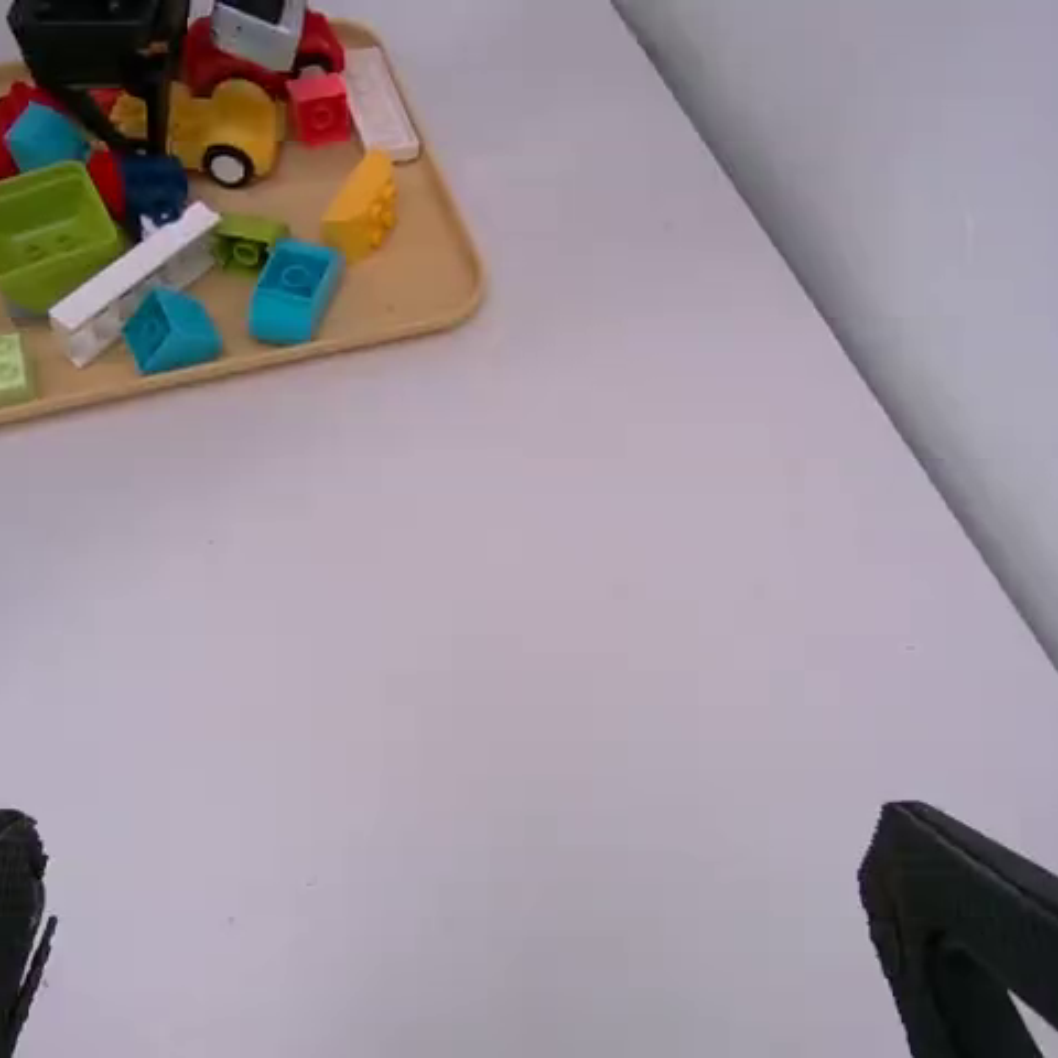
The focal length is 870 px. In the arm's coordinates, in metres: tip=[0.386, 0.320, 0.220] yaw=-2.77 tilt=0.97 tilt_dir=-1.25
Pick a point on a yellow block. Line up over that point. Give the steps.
Yellow block: at (360, 214)
Going straight down, the gripper lands at: (421, 979)
Gap right in the image ≈ -0.037 m
Gap up in the image ≈ 0.355 m
Image right, in the arm's axes = (cos(yaw), sin(yaw)) = (cos(-2.77), sin(-2.77)) = (-0.932, -0.363)
Image up, in the arm's axes = (-sin(yaw), cos(yaw)) = (0.363, -0.932)
Move = gap right * image right + gap up * image up = -0.037 * (-0.932, -0.363) + 0.355 * (0.363, -0.932) = (0.163, -0.317) m
Goal = tip + move = (0.386, 0.320) + (0.163, -0.317) = (0.549, 0.003) m
Length of the move = sqrt(0.163^2 + (-0.317)^2) = 0.356 m
Already lined up (within 0.02 m)? 0.356 >= 0.02, so no
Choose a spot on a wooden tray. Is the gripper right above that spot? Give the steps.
Wooden tray: at (419, 285)
Going straight down, the gripper lands at: (421, 979)
Gap right in the image ≈ -0.006 m
Gap up in the image ≈ 0.337 m
Image right, in the arm's axes = (cos(yaw), sin(yaw)) = (cos(-2.77), sin(-2.77)) = (-0.932, -0.363)
Image up, in the arm's axes = (-sin(yaw), cos(yaw)) = (0.363, -0.932)
Move = gap right * image right + gap up * image up = -0.006 * (-0.932, -0.363) + 0.337 * (0.363, -0.932) = (0.128, -0.312) m
Goal = tip + move = (0.386, 0.320) + (0.128, -0.312) = (0.514, 0.008) m
Length of the move = sqrt(0.128^2 + (-0.312)^2) = 0.337 m
Lined up (within 0.02 m)? 0.337 >= 0.02, so no
